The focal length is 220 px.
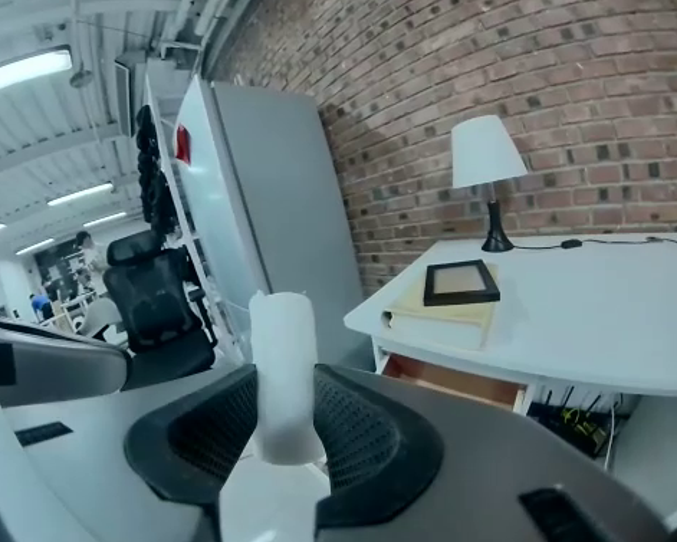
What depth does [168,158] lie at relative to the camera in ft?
2.689

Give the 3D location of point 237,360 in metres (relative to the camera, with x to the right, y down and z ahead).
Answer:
(-0.574, 0.541, 1.154)

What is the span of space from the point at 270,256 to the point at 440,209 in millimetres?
657

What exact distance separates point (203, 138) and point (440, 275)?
78.7cm

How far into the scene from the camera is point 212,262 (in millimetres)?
928

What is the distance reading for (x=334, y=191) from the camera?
0.945 metres

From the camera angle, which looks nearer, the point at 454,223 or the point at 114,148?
the point at 454,223

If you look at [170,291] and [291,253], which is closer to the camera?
[291,253]

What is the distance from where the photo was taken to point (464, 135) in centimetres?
51.2

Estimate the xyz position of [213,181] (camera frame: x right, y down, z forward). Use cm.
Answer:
(-40.8, -30.0, 61.2)

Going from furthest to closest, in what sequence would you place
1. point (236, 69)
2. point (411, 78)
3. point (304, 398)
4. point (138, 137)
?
point (236, 69), point (138, 137), point (411, 78), point (304, 398)

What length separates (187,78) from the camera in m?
1.253

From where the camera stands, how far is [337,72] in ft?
2.584

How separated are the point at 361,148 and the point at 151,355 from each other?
156.5 centimetres

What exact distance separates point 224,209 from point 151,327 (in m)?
1.030

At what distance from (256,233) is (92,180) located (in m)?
4.639

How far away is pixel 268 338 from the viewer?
0.108 m

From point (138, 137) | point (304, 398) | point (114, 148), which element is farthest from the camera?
point (114, 148)

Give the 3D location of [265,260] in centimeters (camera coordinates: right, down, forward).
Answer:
(-24.3, -3.2, 69.7)

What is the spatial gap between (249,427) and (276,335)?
5.1 cm

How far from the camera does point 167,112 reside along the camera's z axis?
86.4 centimetres

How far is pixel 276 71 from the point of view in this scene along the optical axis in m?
0.951

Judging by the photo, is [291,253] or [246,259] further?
[291,253]
